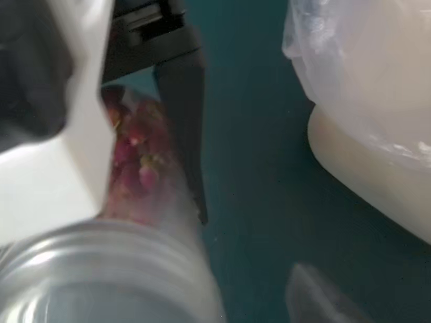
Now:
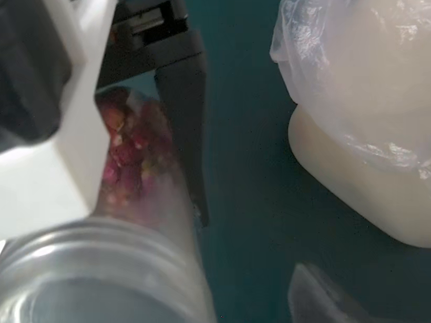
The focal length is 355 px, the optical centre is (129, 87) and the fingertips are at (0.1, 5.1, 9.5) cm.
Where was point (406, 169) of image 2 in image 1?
out of view
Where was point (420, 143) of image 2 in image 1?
out of view
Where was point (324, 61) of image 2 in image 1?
[340, 55]
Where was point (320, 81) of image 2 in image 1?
[338, 76]
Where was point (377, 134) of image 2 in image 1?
[404, 133]
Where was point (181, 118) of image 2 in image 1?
[180, 115]
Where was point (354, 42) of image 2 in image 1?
[373, 32]
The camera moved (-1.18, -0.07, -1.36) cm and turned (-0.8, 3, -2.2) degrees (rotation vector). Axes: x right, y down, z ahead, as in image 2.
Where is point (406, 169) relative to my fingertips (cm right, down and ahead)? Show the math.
Same point in image 1: out of view, so can't triangulate
Depth by eye ≈ 21.0 cm
Right of the camera ≈ 16.4 cm
Down from the camera ≈ 4.6 cm
From the fingertips = (right, down, depth) - fingertips = (16.4, 4.6, 21.0) - (0.1, 5.1, 9.5) = (16.3, -0.5, 11.5) cm
Is that point where the fingertips would close? no
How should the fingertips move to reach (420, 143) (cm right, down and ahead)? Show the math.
Same point in image 1: out of view, so can't triangulate
Depth by eye ≈ 19.7 cm
Right of the camera ≈ 16.1 cm
Down from the camera ≈ 2.9 cm
From the fingertips = (right, down, depth) - fingertips = (16.1, 2.9, 19.7) - (0.1, 5.1, 9.5) = (16.0, -2.2, 10.2) cm
Is that point where the fingertips would close? no
